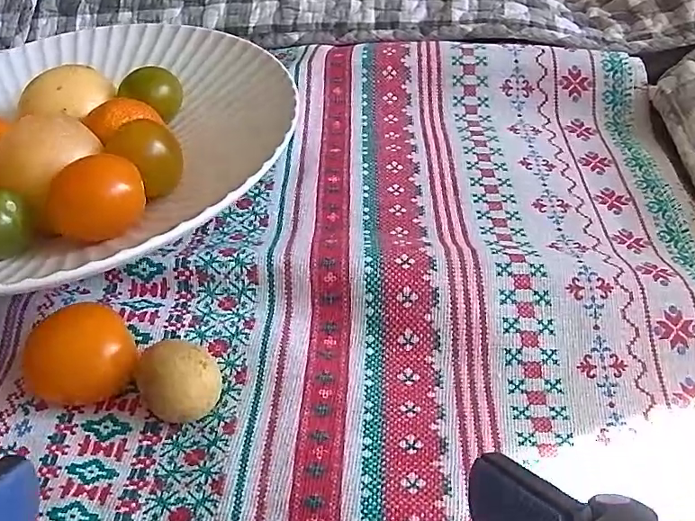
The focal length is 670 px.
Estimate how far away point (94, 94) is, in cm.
28.9
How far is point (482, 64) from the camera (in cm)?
31.4
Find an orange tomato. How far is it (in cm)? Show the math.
Position in the image: (80, 353)
Endpoints: (55, 312), (99, 400)
Size in pixels = sqrt((99 - 55)**2 + (400 - 312)**2) = 98 px
Physical size ~ 3.2 cm
Depth = focal length * physical size / size in pixels = 670 * 3.2 / 98 = 21.9 cm
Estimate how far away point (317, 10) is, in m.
0.368
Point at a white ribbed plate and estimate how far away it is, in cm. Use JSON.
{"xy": [240, 105], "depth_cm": 28.5}
